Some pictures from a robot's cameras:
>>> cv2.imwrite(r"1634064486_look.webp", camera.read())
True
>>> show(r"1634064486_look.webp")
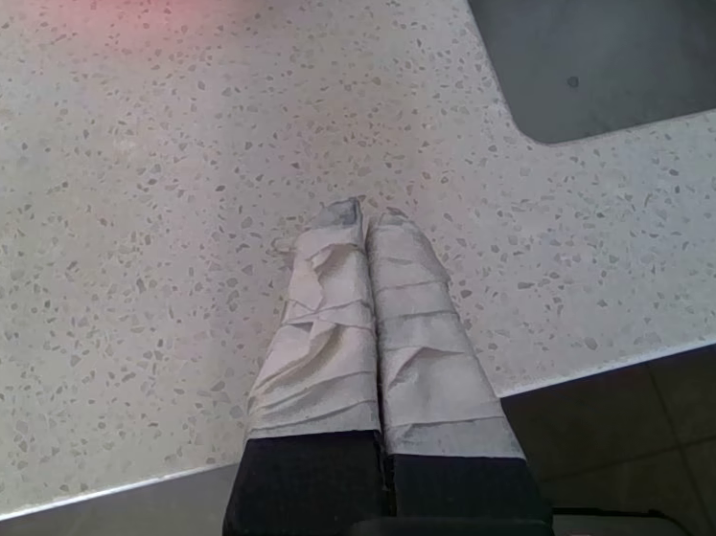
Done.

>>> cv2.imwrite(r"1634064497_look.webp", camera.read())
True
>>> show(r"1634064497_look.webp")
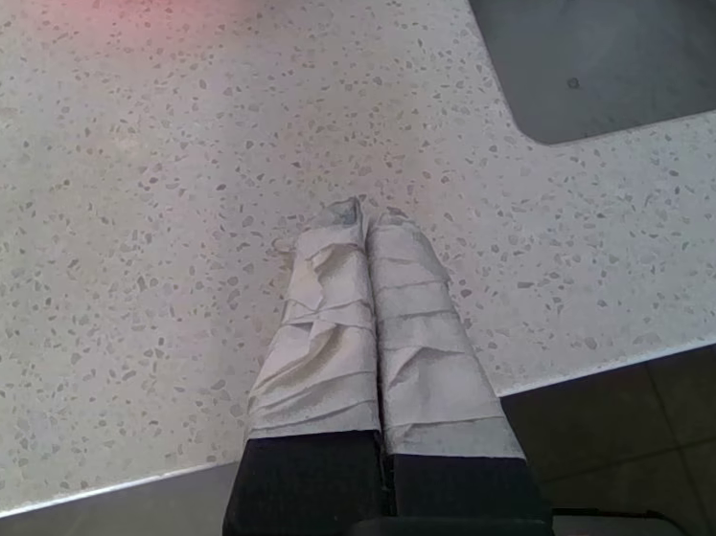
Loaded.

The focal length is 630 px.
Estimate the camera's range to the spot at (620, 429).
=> Seen from the camera, the spot at (620, 429) lies at a depth of 1139 mm.
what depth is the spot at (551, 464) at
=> Relative to the camera, the spot at (551, 464) sits at a depth of 1096 mm.
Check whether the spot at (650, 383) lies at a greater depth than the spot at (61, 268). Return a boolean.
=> True
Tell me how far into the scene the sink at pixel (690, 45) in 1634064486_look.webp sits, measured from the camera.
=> The sink at pixel (690, 45) in 1634064486_look.webp appears at a camera distance of 307 mm.
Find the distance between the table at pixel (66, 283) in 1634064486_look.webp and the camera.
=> The depth of the table at pixel (66, 283) in 1634064486_look.webp is 253 mm.
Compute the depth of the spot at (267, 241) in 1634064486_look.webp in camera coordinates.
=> The spot at (267, 241) in 1634064486_look.webp appears at a camera distance of 263 mm.
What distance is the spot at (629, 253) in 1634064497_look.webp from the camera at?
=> The distance from the camera to the spot at (629, 253) in 1634064497_look.webp is 270 mm.
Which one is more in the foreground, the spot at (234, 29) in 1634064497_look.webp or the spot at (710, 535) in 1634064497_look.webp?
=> Between the spot at (234, 29) in 1634064497_look.webp and the spot at (710, 535) in 1634064497_look.webp, the lens is nearest to the spot at (234, 29) in 1634064497_look.webp.
